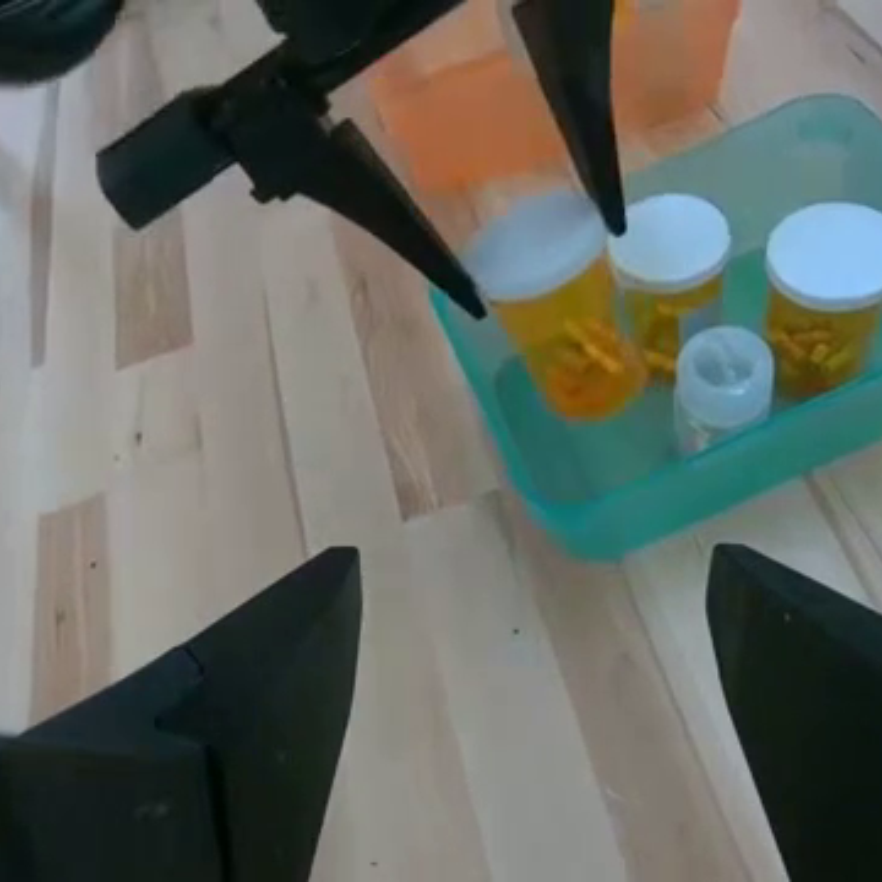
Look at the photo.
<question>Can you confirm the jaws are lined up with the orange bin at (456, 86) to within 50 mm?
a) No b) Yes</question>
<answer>a)</answer>
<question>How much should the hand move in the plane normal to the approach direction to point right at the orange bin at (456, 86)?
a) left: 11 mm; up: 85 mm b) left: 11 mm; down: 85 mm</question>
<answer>a)</answer>
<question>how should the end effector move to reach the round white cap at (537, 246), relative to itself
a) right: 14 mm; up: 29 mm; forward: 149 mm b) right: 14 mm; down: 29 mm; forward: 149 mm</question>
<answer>a)</answer>
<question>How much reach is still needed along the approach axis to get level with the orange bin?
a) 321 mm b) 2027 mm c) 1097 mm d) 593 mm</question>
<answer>a)</answer>
